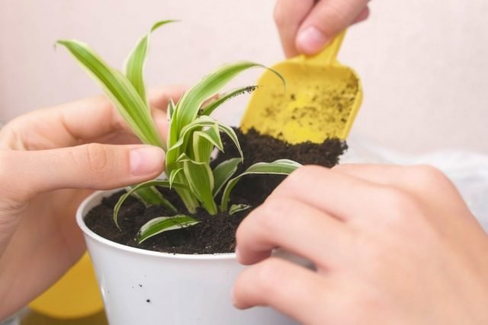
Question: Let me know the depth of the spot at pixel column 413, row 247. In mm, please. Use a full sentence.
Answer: The camera's distance to the spot at pixel column 413, row 247 comes out to 308 millimetres.

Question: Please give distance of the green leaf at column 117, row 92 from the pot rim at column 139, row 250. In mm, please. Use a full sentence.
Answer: The vector from the green leaf at column 117, row 92 to the pot rim at column 139, row 250 has a length of 96 millimetres.

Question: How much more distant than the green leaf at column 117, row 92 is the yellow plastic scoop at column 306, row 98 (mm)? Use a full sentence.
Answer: Seen from the camera, the yellow plastic scoop at column 306, row 98 lies further off than the green leaf at column 117, row 92 by about 102 millimetres.

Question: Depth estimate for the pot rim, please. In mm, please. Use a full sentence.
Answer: The pot rim lies at roughly 350 millimetres from the camera.

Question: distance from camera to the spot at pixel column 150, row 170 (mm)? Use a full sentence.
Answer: The distance from the camera to the spot at pixel column 150, row 170 is 385 millimetres.

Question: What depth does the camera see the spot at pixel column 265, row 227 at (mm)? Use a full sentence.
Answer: The z-distance from the camera to the spot at pixel column 265, row 227 is 319 millimetres.

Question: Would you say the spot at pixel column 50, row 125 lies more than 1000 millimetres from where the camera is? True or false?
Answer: false

